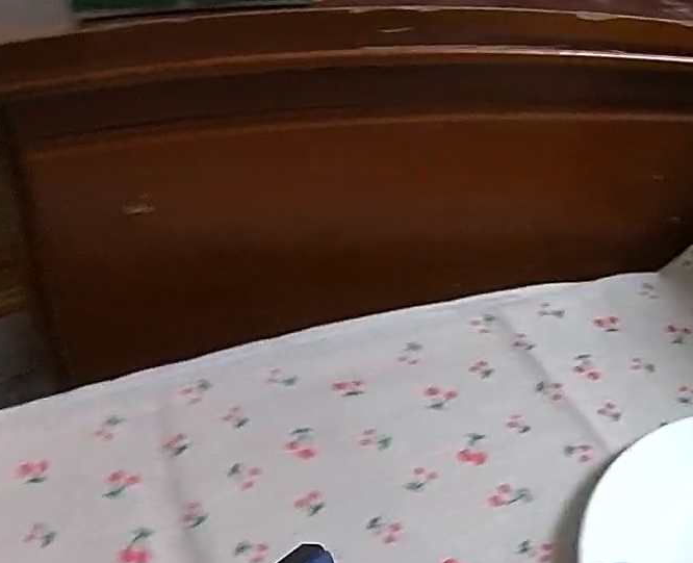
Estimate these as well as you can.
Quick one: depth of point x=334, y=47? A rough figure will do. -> 35 centimetres or so.
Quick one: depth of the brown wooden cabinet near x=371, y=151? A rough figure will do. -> 40 centimetres or so.
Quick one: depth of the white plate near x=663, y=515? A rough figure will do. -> 30 centimetres or so.
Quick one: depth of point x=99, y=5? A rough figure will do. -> 33 centimetres or so.
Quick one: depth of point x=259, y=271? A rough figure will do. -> 43 centimetres or so.
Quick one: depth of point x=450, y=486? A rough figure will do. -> 33 centimetres or so.
